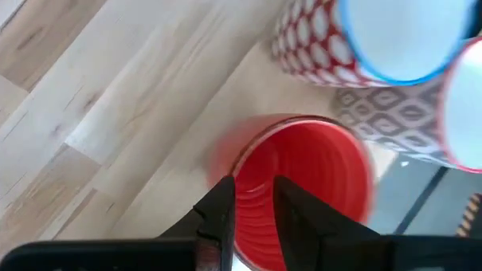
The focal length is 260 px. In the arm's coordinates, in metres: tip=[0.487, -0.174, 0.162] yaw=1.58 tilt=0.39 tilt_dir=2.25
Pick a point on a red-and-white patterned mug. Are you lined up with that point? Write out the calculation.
Red-and-white patterned mug: at (346, 43)
Going straight down, the gripper lands at: (201, 149)
Error right in the picture ≈ 0.053 m
Error up in the picture ≈ 0.065 m
Picture right, in the arm's axes = (cos(yaw), sin(yaw)) = (cos(1.58), sin(1.58)) = (-0.009, 1.000)
Picture up, in the arm's axes = (-sin(yaw), cos(yaw)) = (-1.000, -0.009)
Move = error right * picture right + error up * picture up = 0.053 * (-0.009, 1.000) + 0.065 * (-1.000, -0.009) = (-0.065, 0.052) m
New position = tip + move = (0.487, -0.174) + (-0.065, 0.052) = (0.422, -0.122) m
Length of the move = sqrt((-0.065)^2 + 0.052^2) = 0.083 m
Lined up (within 0.02 m)? 0.083 >= 0.02, so no
